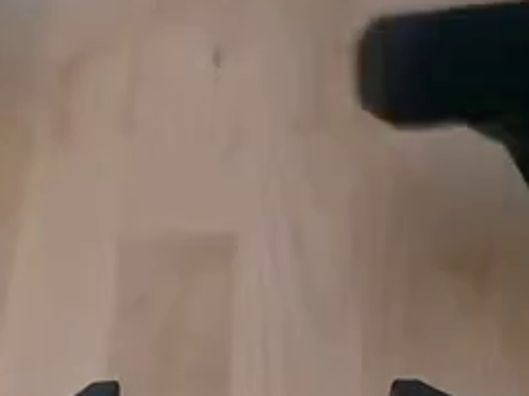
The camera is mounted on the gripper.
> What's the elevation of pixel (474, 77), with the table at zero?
Its height is 100 millimeters.
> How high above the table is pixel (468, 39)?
Its height is 105 millimeters.
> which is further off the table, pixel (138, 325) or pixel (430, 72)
Pixel (430, 72) is higher.
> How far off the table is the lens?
It's 239 millimeters up.
